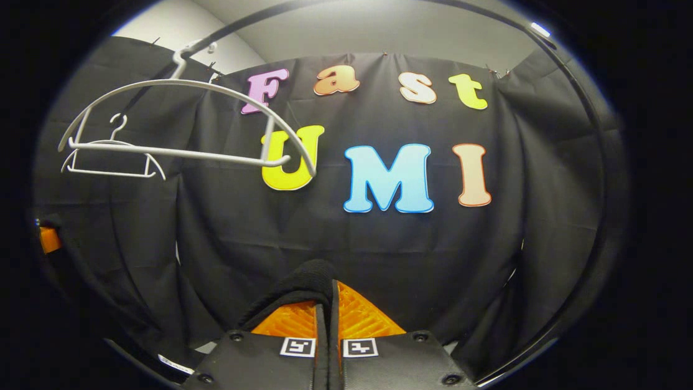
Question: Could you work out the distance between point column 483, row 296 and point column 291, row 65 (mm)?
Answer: 1706mm

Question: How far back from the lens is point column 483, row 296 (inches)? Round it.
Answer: 26in

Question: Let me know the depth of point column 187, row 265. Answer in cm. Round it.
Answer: 73cm

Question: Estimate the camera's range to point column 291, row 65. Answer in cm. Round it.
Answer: 89cm

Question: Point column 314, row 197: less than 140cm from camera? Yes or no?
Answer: yes

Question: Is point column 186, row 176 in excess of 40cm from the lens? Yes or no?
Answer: yes

